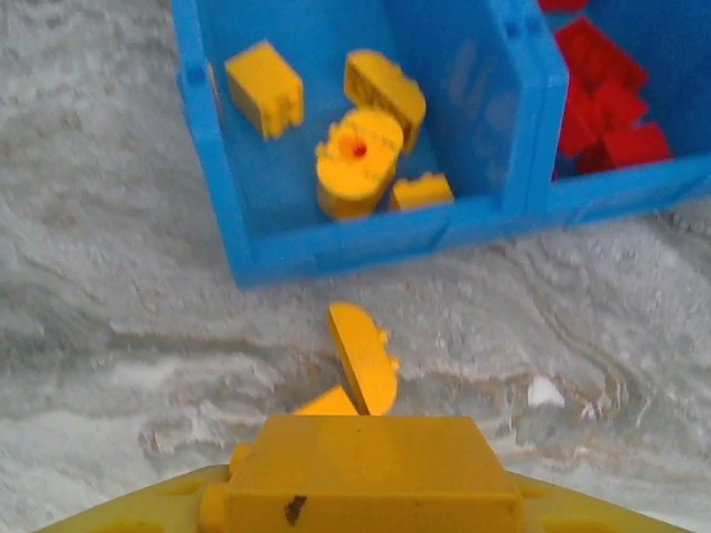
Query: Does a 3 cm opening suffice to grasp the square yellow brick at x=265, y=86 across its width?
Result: no
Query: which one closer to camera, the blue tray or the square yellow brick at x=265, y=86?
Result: the blue tray
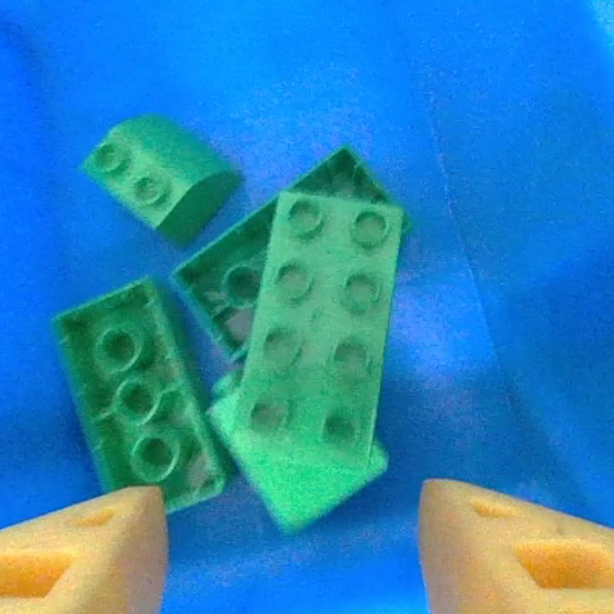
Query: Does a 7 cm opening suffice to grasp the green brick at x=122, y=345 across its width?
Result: yes
